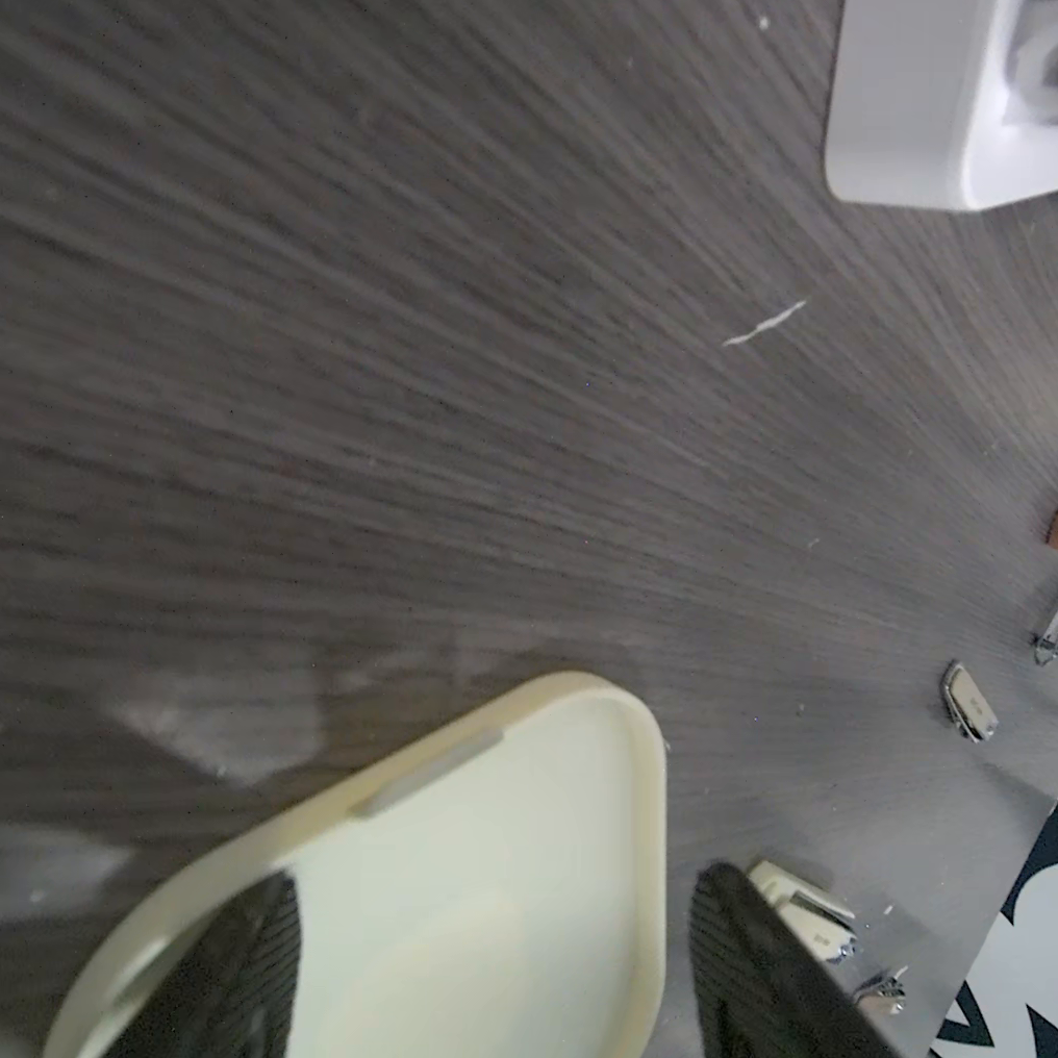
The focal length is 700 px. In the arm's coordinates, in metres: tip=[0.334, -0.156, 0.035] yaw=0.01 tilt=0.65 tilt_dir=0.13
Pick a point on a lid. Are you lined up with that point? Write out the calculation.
Lid: at (473, 863)
Spot straight below the gripper: (414, 830)
Gap right in the image ≈ 0.011 m
Gap up in the image ≈ -0.013 m
Image right, in the arm's axes = (cos(yaw), sin(yaw)) = (cos(0.01), sin(0.01)) = (1.000, 0.010)
Image up, in the arm's axes = (-sin(yaw), cos(yaw)) = (-0.010, 1.000)
Move = gap right · image right + gap up · image up = 0.011 · (1.000, 0.010) + (-0.013) · (-0.010, 1.000) = (0.011, -0.013) m
Target = tip + move = (0.334, -0.156) + (0.011, -0.013) = (0.345, -0.169) m
Length of the move = √(0.011² + (-0.013)²) = 0.017 m
Lined up (within 0.02 m)? 0.017 < 0.02, so yes
